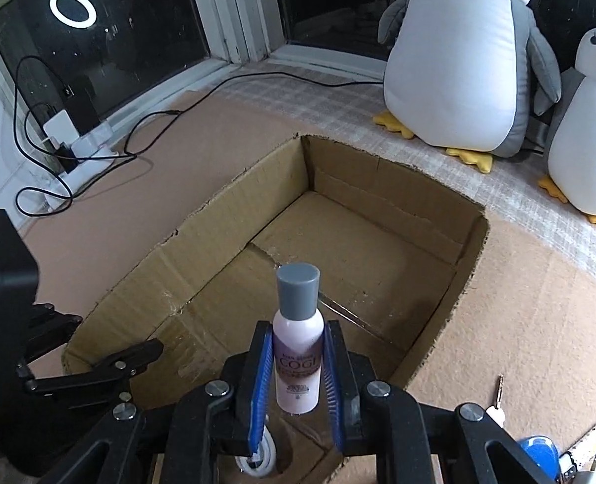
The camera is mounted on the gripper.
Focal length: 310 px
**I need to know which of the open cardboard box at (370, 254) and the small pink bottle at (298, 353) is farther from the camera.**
The open cardboard box.

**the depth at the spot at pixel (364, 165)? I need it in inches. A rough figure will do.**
9 in.

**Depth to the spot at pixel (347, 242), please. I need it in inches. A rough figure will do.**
10 in.

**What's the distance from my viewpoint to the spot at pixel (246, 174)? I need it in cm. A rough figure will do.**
22 cm.

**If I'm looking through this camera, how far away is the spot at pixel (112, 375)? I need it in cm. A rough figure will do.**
14 cm.

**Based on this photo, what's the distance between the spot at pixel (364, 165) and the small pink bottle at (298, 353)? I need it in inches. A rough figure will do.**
6 in.

